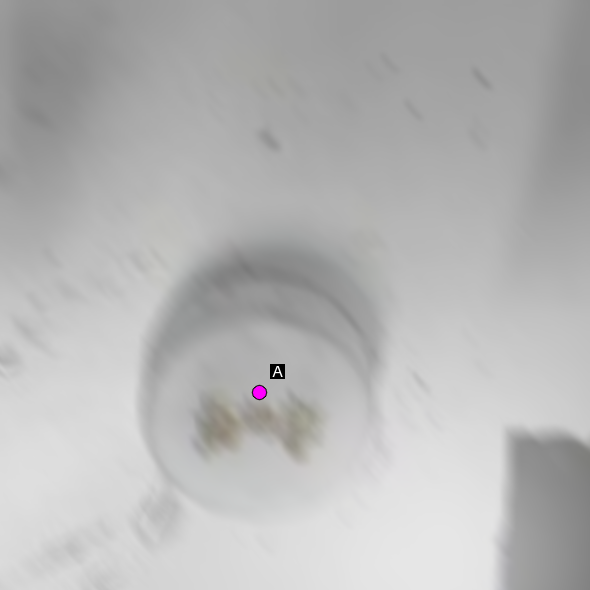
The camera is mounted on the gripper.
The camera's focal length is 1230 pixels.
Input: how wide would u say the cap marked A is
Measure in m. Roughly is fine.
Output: 0.03
